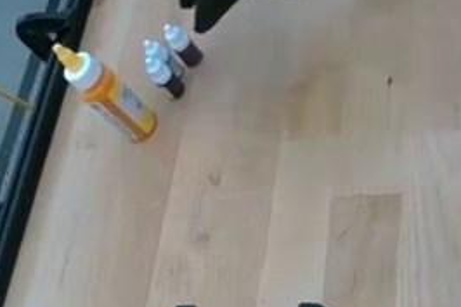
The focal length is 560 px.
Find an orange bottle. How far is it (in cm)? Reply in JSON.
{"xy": [108, 96], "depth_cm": 46.1}
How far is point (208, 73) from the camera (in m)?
0.51
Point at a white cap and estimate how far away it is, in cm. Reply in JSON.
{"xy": [158, 70], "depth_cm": 48.4}
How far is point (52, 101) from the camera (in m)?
0.58
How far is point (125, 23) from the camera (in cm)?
58.7
